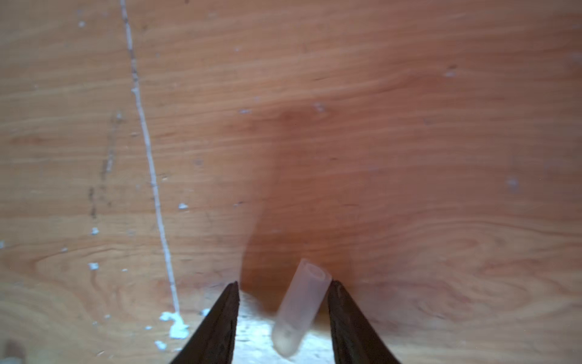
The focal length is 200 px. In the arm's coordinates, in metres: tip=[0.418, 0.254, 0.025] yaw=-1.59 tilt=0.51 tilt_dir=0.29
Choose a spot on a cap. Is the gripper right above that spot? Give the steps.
Cap: at (301, 305)
Going straight down, the gripper lands at: (283, 285)
Offset right in the image: about 0.009 m
Offset up in the image: about -0.005 m
Image right, in the arm's axes = (cos(yaw), sin(yaw)) = (cos(-1.59), sin(-1.59)) = (-0.019, -1.000)
Image up, in the arm's axes = (-sin(yaw), cos(yaw)) = (1.000, -0.019)
Move = offset right * image right + offset up * image up = 0.009 * (-0.019, -1.000) + (-0.005) * (1.000, -0.019) = (-0.005, -0.009) m
Goal = tip + move = (0.418, 0.254) + (-0.005, -0.009) = (0.413, 0.245) m
Distance to move = sqrt((-0.005)^2 + (-0.009)^2) = 0.010 m
Lined up (within 0.02 m)? 0.010 < 0.02, so yes
